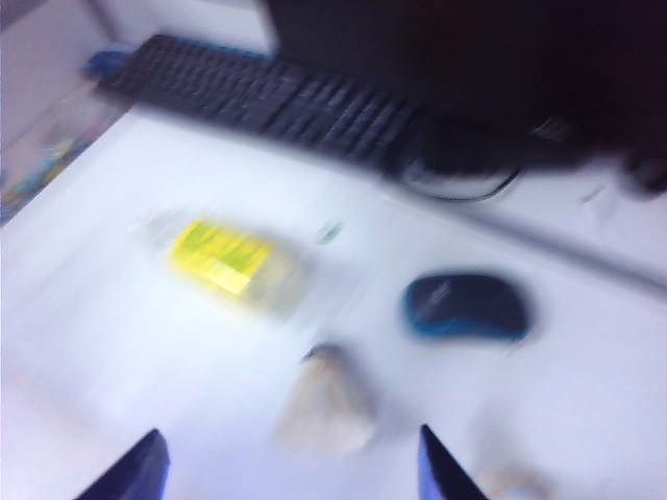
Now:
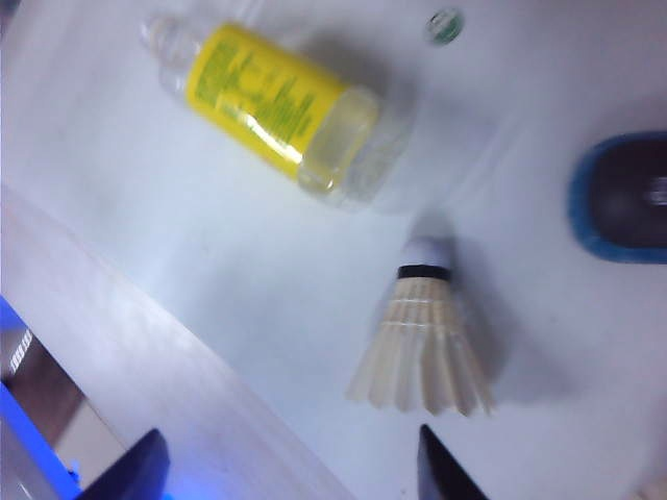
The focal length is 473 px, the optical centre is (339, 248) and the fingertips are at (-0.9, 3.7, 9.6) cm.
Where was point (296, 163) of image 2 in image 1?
[243, 283]
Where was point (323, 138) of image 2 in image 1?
[261, 271]
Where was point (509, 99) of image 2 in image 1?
[367, 264]
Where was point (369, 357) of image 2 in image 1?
[289, 405]
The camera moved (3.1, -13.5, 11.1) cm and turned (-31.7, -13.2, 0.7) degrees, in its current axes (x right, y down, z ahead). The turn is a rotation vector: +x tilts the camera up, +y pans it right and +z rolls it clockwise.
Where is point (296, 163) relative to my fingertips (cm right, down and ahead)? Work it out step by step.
In image 1: (243, 283)
Lens distortion: small
With the camera's turn undone = (243, 283) rotated by (31.7, 13.2, -0.7) degrees = (350, 4)
Shift in y = 4 - 163 = -159 px
Pixels from centre = 4 - 248 = -244 px
Depth = (focal length · move down - pixels from centre · move ahead) / shift = (473 · (-13.5) - (-244) · 11.1) / (-159) = (-6385.5 - (-2708.4)) / (-159) = -3677.1 / (-159) = 23.1 cm
Right of the camera = (x - centre x) · depth / focal length = (296 - 339) · 23.1 / 473 = -2.1 cm
Down from the camera = (y - centre y) · depth / focal length = (163 - 248) · 23.1 / 473 = -4.2 cm
From the fingertips = (right, down, depth) - fingertips = (-2.1, -4.2, 23.1) - (-0.9, 3.7, 9.6) = (-1.2, -7.9, 13.5) cm
If I closed now, would that point be between the fingertips? no
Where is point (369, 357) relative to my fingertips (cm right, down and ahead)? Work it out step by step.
In image 1: (289, 405)
Lens distortion: small
With the camera's turn undone = (289, 405) rotated by (31.7, 13.2, -0.7) degrees = (401, 135)
Shift in y = 135 - 357 = -222 px
Pixels from centre = 135 - 248 = -113 px
Depth = (focal length · move down - pixels from centre · move ahead) / shift = (473 · (-13.5) - (-113) · 11.1) / (-222) = (-6385.5 - (-1254.3)) / (-222) = -5131.2 / (-222) = 23.1 cm
Right of the camera = (x - centre x) · depth / focal length = (369 - 339) · 23.1 / 473 = 1.5 cm
Down from the camera = (y - centre y) · depth / focal length = (357 - 248) · 23.1 / 473 = 5.3 cm
From the fingertips = (right, down, depth) - fingertips = (1.5, 5.3, 23.1) - (-0.9, 3.7, 9.6) = (2.4, 1.6, 13.5) cm
If I closed now, would that point be between the fingertips? no
